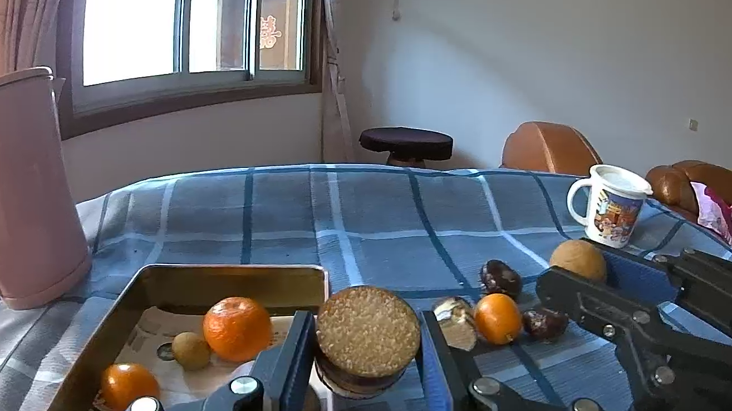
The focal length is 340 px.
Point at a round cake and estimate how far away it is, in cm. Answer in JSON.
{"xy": [368, 338], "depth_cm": 10.4}
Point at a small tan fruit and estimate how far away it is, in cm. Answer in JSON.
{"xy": [191, 351], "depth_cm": 19.2}
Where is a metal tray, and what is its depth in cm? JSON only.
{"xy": [230, 280], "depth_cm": 24.3}
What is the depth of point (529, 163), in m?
1.466
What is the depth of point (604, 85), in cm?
187.5
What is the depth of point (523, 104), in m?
2.177
